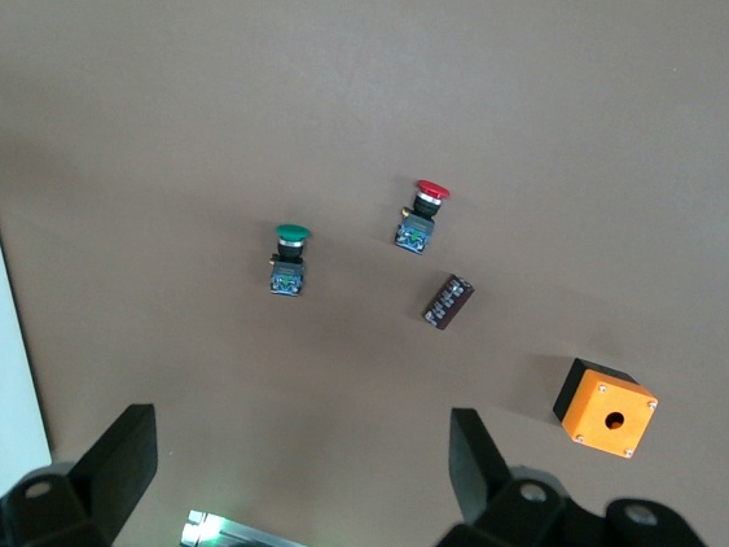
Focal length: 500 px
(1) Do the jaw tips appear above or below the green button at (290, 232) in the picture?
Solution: Below
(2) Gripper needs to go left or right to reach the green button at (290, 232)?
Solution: left
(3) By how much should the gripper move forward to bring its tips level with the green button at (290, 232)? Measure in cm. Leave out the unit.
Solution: 41.3
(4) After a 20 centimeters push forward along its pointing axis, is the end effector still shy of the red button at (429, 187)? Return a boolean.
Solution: True
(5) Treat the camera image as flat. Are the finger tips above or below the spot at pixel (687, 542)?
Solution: Above
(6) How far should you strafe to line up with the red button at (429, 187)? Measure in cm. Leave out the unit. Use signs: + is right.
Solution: 11.2
